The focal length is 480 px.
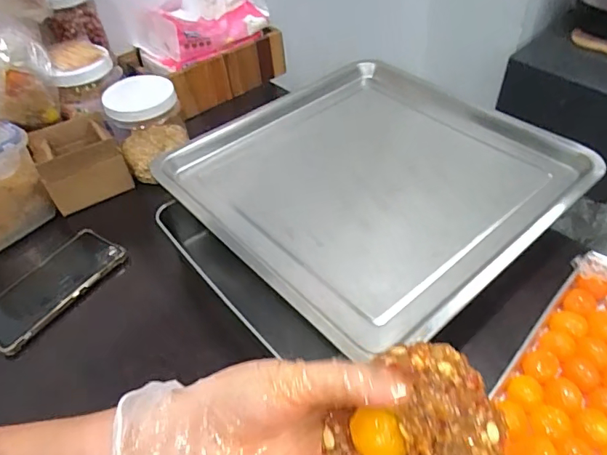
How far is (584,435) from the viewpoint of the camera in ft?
1.291

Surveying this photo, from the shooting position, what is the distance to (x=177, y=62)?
0.815 metres

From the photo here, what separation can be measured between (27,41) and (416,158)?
51.7 cm

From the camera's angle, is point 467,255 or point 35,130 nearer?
point 467,255

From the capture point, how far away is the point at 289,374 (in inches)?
9.37

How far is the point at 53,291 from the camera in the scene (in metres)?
0.673

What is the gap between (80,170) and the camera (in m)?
0.645

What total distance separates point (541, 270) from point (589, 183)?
10.7 centimetres

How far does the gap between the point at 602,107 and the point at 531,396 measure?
0.880 meters

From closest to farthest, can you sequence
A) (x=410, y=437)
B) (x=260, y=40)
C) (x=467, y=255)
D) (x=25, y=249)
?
(x=410, y=437)
(x=467, y=255)
(x=25, y=249)
(x=260, y=40)

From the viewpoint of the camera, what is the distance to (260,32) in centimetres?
86.5

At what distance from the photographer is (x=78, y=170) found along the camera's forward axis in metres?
0.644

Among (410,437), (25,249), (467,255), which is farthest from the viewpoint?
(25,249)

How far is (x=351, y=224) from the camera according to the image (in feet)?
1.678

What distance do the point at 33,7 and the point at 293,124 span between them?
363mm

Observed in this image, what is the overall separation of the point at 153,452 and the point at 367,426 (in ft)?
0.375

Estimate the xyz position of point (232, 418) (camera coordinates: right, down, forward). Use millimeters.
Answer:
(-35, 95, 240)

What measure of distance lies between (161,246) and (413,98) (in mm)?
421

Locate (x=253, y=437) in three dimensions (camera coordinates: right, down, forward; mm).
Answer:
(-25, 107, 245)

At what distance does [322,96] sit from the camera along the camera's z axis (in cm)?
72.1

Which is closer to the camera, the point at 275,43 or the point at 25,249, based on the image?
the point at 25,249

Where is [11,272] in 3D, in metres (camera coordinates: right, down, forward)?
(-0.375, 0.058, 0.635)

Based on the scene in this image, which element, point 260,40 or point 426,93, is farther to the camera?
point 260,40
